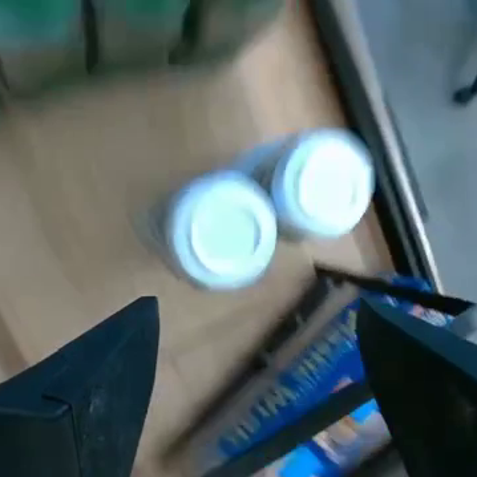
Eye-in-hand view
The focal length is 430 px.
**Question:** Set the gripper width for the white lid seen at (221, 219): how wide is it?
**Answer:** Approx. 45 mm

**Question:** Depth estimate for the white lid seen at (221, 219), please.
**Answer:** Approx. 174 mm

